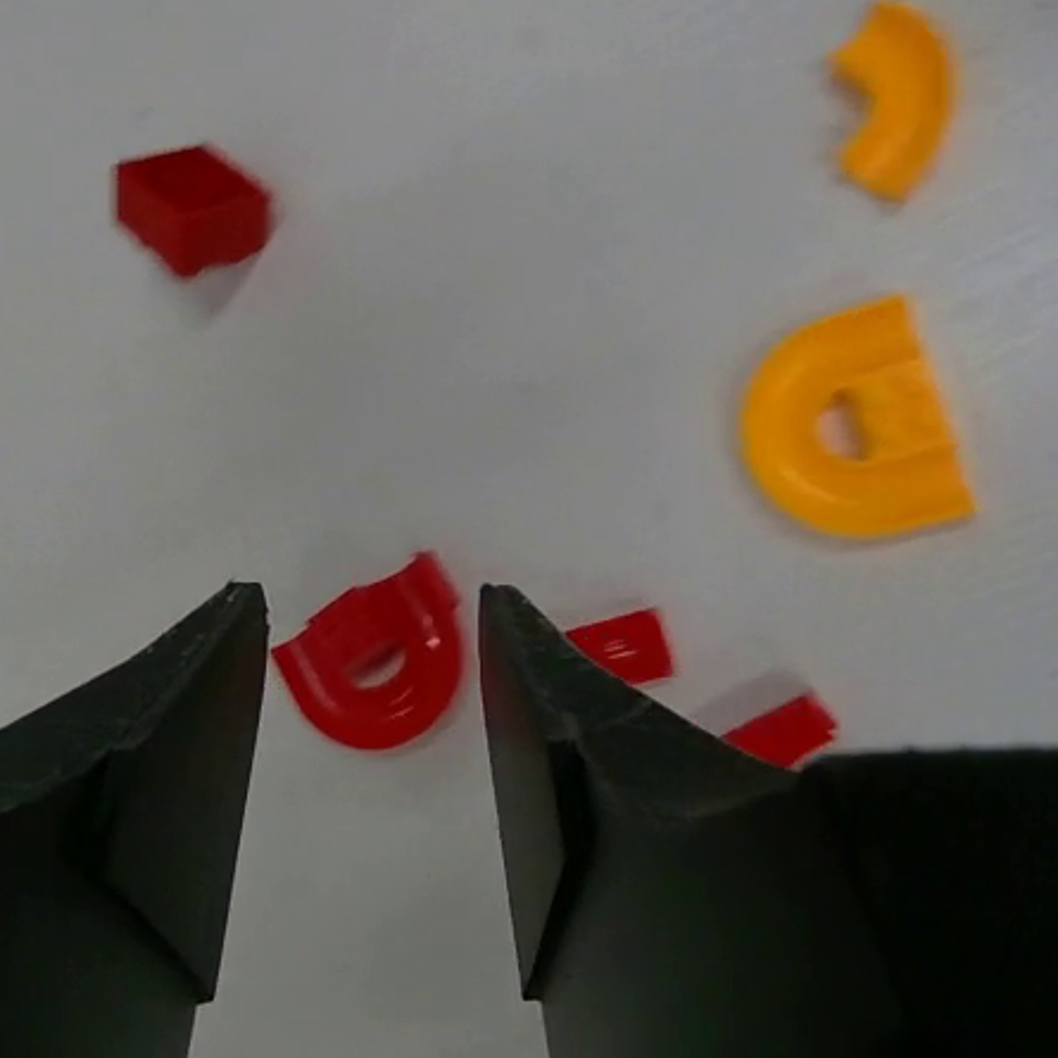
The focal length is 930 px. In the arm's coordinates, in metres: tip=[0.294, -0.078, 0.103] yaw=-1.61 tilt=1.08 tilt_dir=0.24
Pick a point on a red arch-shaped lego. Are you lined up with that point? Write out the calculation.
Red arch-shaped lego: at (379, 662)
Where the gripper would land if it went straight down: (548, 603)
Gap right in the image ≈ -0.042 m
Gap up in the image ≈ -0.015 m
Image right, in the arm's axes = (cos(yaw), sin(yaw)) = (cos(-1.61), sin(-1.61)) = (-0.039, -0.999)
Image up, in the arm's axes = (-sin(yaw), cos(yaw)) = (0.999, -0.039)
Move = gap right * image right + gap up * image up = -0.042 * (-0.039, -0.999) + (-0.015) * (0.999, -0.039) = (-0.013, 0.043) m
New position = tip + move = (0.294, -0.078) + (-0.013, 0.043) = (0.281, -0.035) m
Length of the move = sqrt((-0.013)^2 + 0.043^2) = 0.045 m
Lined up (within 0.02 m)? 0.045 >= 0.02, so no
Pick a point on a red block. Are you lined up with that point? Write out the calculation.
Red block: at (193, 210)
Where the gripper would land if it went straight down: (548, 603)
Gap right in the image ≈ -0.084 m
Gap up in the image ≈ 0.105 m
Image right, in the arm's axes = (cos(yaw), sin(yaw)) = (cos(-1.61), sin(-1.61)) = (-0.039, -0.999)
Image up, in the arm's axes = (-sin(yaw), cos(yaw)) = (0.999, -0.039)
Move = gap right * image right + gap up * image up = -0.084 * (-0.039, -0.999) + 0.105 * (0.999, -0.039) = (0.108, 0.080) m
New position = tip + move = (0.294, -0.078) + (0.108, 0.080) = (0.402, 0.002) m
Length of the move = sqrt(0.108^2 + 0.080^2) = 0.134 m
Lined up (within 0.02 m)? 0.134 >= 0.02, so no
